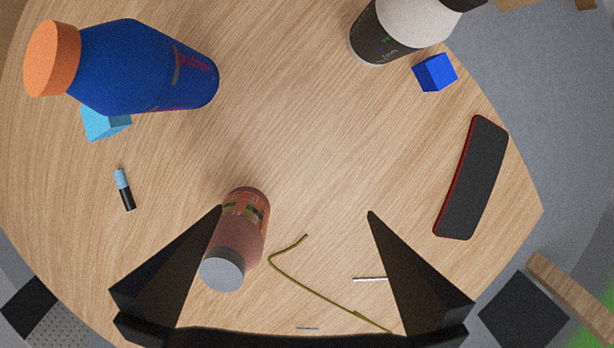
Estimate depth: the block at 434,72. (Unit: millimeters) ~182 mm
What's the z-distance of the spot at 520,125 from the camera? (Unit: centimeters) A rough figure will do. ~108 cm
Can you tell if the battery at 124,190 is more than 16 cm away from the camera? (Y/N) Y
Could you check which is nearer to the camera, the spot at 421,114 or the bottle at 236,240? the bottle at 236,240
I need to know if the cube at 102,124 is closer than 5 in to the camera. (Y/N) N
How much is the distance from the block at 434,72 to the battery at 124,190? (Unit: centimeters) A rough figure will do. ~34 cm
